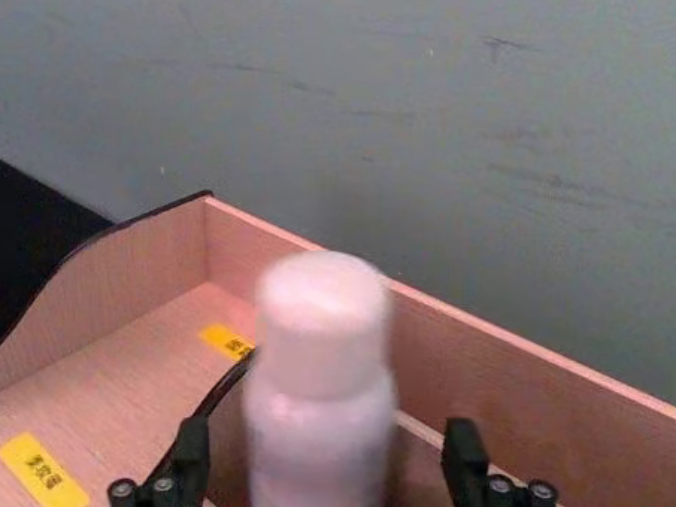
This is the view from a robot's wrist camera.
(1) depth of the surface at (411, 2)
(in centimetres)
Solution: 29.6 cm from the camera.
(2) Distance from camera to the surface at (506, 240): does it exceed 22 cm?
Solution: yep
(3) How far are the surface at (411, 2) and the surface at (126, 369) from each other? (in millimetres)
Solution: About 229 mm, straight-line.
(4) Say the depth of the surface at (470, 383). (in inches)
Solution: About 9.6 in from the camera.
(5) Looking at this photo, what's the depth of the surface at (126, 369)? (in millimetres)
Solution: Close to 274 mm.
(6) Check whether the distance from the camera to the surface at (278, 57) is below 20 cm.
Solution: nope
